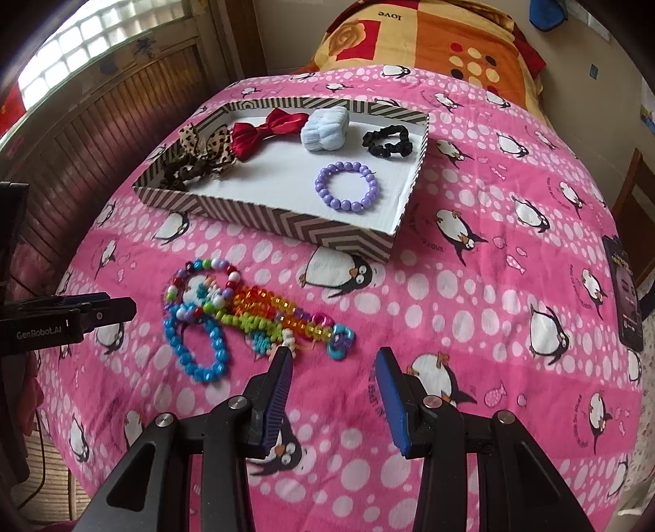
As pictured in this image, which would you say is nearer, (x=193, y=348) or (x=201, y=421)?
(x=201, y=421)

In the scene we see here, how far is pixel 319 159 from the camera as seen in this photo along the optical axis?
25.8 centimetres

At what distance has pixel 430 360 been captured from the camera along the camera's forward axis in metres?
0.16

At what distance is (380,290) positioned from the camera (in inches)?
7.17

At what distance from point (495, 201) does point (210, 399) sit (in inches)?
12.77

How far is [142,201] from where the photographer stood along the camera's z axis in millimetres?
256

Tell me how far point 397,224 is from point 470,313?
8.6 centimetres

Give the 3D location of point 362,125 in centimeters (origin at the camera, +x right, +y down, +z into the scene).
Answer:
(4.5, -22.7, 29.2)

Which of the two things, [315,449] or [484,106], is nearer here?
[315,449]

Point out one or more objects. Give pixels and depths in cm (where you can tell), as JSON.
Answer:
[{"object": "bed", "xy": [471, 287], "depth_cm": 17.7}, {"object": "striped tray", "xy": [287, 217], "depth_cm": 18.1}, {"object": "purple bracelet", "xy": [347, 186]}]

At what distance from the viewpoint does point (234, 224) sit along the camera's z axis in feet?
0.74

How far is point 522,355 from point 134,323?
334 mm

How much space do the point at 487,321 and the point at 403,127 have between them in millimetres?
247

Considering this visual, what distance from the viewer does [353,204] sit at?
0.21 meters

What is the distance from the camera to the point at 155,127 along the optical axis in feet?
1.37

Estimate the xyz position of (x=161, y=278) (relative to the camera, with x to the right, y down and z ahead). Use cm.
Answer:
(-16.3, -1.1, 20.4)

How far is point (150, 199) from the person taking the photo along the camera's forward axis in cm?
23.9

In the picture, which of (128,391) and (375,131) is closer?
(128,391)
